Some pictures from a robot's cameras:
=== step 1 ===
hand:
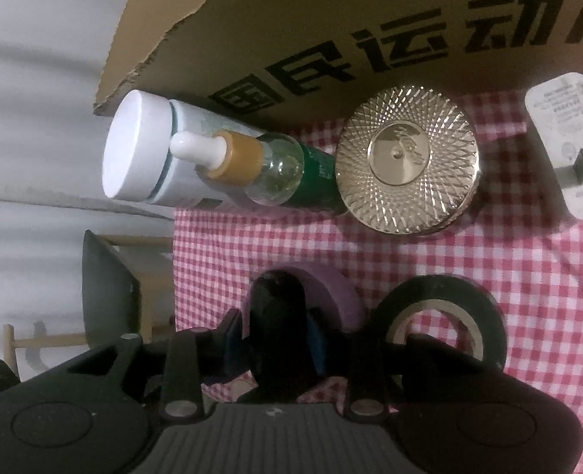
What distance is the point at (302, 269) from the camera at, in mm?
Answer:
The depth is 160mm.
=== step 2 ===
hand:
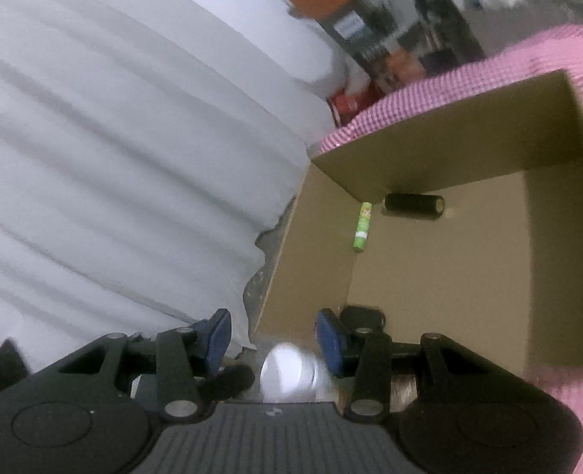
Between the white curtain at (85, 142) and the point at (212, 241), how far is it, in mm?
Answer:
652mm or so.
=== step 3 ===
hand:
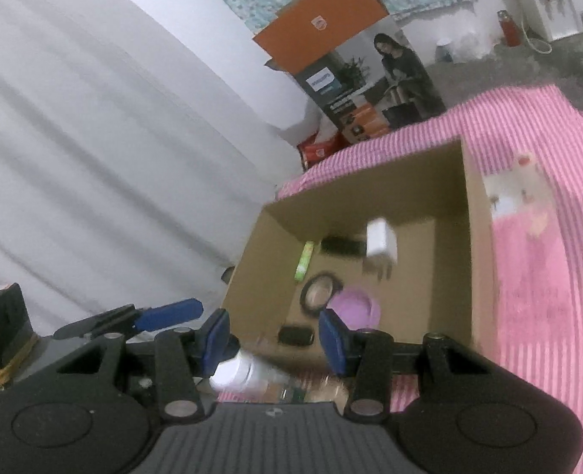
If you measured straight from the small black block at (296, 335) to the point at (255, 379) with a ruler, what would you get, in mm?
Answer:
Just about 102mm.
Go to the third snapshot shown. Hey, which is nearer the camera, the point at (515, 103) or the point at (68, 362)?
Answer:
The point at (68, 362), I think.
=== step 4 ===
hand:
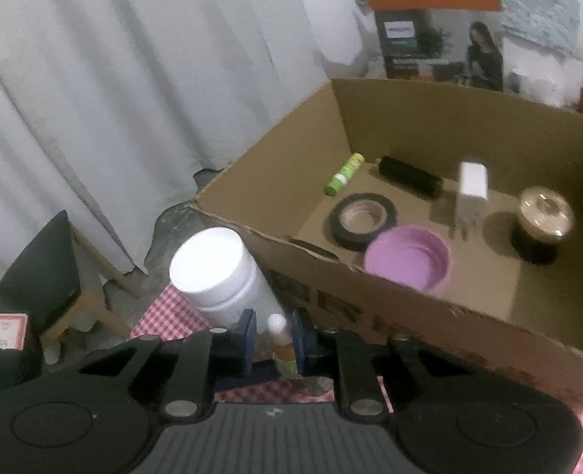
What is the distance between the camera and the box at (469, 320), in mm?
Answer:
119mm or so.
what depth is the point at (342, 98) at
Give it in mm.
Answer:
The point at (342, 98) sits about 322mm away.
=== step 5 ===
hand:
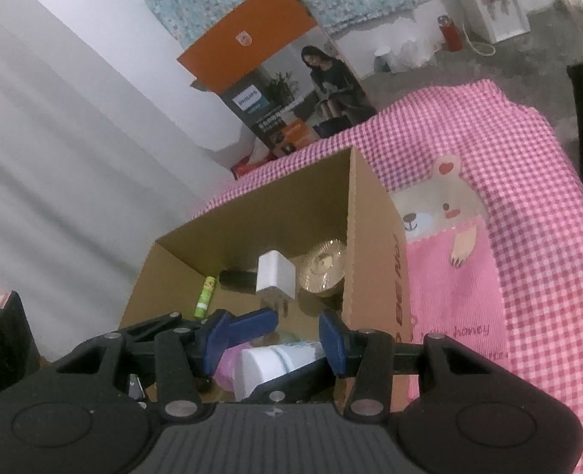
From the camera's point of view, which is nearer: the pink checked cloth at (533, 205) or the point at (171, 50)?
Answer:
Should be the pink checked cloth at (533, 205).
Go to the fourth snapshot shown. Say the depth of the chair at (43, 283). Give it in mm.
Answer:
That's 541mm.
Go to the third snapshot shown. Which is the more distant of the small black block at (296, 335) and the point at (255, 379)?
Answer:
The small black block at (296, 335), I'd say.
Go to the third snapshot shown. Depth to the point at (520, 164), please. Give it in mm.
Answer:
It's roughly 316mm from the lens.
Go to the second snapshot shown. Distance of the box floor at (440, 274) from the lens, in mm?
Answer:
298mm from the camera.
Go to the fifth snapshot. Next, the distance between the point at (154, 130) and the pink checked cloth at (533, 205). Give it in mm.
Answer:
~1464mm
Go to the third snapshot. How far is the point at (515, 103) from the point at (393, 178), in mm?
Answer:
Around 262mm, point to point.
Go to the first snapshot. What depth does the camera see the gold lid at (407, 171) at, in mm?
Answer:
It's 102mm away.
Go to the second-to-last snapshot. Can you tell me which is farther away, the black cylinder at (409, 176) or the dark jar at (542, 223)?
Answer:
It would be the black cylinder.
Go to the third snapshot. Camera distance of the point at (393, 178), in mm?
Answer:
I'd say 354mm.
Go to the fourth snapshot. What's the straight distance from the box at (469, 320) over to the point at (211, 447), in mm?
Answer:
Roughly 116mm.
